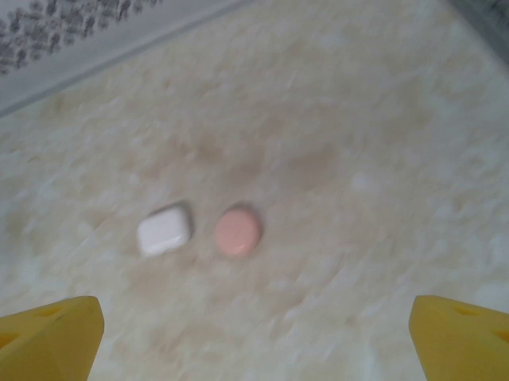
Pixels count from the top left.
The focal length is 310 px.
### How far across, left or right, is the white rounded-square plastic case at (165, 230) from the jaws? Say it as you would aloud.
four inches to the left

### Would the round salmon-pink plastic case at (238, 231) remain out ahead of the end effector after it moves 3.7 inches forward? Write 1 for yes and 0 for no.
1

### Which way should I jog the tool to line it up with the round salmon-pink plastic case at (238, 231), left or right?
left

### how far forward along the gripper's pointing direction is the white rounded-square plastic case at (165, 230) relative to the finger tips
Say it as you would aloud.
nine inches

